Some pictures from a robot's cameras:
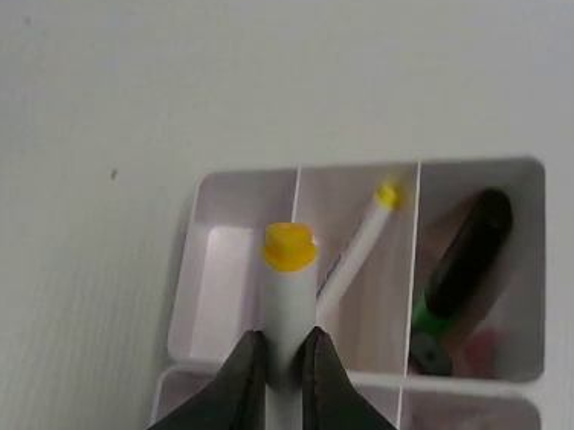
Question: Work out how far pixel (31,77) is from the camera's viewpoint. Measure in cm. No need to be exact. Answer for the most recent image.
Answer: 39

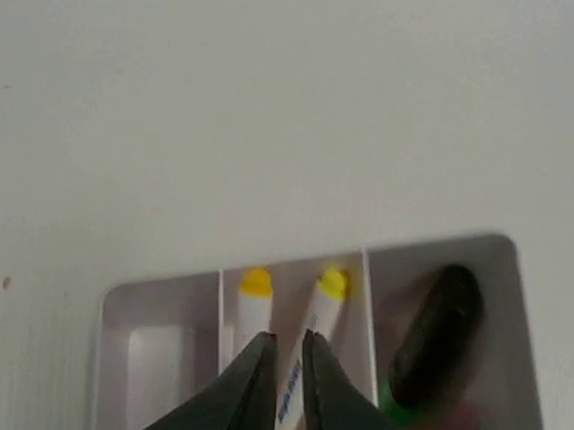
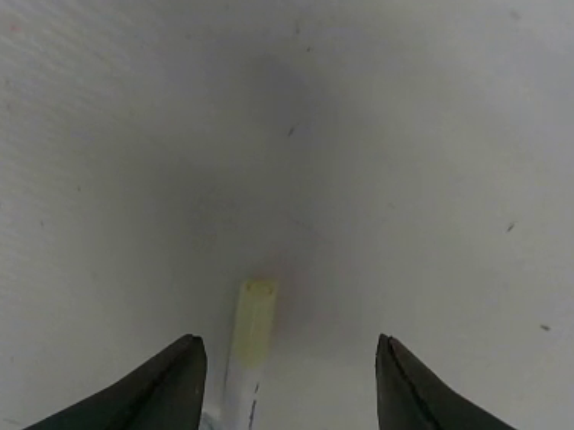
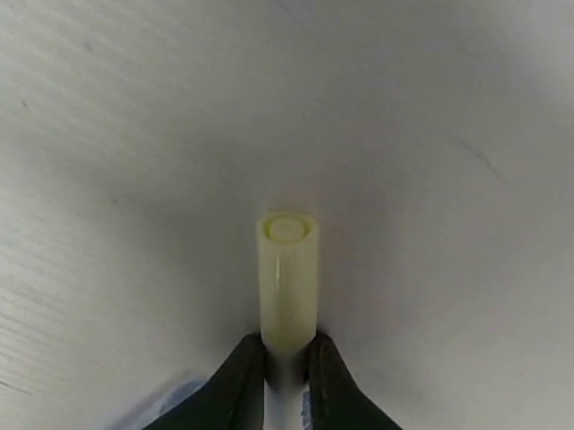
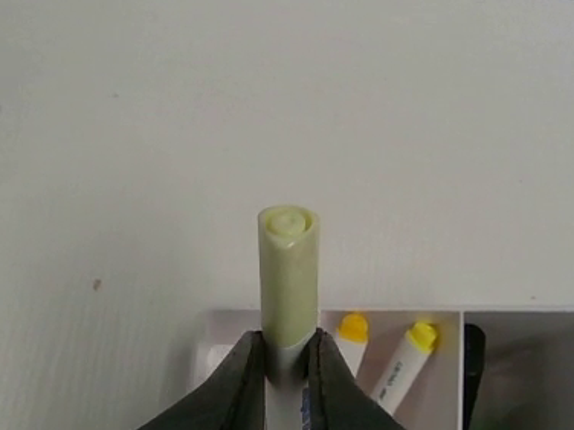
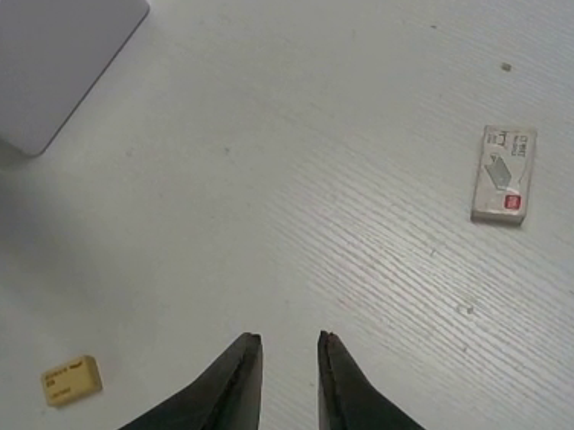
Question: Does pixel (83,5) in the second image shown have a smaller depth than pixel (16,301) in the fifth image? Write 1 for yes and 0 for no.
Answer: 0

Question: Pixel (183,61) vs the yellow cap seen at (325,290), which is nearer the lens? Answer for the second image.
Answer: yellow cap seen at (325,290)

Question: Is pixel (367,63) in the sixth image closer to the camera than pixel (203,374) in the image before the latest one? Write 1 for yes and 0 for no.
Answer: 0

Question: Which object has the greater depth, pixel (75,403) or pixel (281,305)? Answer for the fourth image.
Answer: pixel (75,403)

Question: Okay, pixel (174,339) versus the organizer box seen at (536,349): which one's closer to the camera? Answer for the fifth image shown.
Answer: organizer box seen at (536,349)

